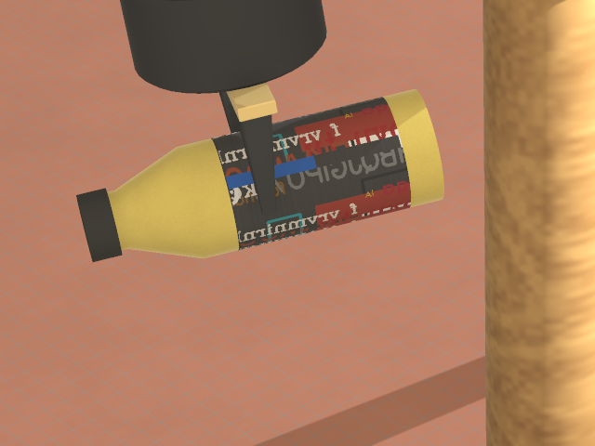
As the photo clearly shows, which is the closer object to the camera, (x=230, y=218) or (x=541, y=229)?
(x=541, y=229)

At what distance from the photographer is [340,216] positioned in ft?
3.470

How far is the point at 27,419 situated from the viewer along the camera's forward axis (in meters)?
1.149

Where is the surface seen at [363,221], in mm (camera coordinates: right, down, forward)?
(35, -1, 1301)

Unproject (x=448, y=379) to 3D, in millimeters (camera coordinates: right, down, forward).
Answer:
(72, 74, 1163)

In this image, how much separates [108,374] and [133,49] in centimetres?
21.8

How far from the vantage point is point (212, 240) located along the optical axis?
104.7 centimetres

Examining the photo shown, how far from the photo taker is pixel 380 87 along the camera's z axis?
1.440m

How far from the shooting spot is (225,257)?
1.274 metres

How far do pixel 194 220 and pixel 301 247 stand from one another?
243 millimetres

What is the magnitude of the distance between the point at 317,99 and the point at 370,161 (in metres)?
0.386

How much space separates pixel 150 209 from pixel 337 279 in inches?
8.81

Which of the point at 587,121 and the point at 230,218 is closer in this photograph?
the point at 587,121

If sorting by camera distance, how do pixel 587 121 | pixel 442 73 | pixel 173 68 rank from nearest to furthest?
pixel 587 121 < pixel 173 68 < pixel 442 73

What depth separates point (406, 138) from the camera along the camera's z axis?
1.049 meters

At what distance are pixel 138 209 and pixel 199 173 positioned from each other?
3.0cm

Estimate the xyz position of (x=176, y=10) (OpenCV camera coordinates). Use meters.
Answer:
(-0.049, -0.085, 0.985)

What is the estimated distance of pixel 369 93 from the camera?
1435mm

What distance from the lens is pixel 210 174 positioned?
1042mm

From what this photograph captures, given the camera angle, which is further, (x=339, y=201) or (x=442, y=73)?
(x=442, y=73)

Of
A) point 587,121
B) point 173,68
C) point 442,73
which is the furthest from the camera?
point 442,73

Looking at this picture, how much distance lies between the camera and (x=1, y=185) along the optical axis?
135.4 cm

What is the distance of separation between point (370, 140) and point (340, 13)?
496mm
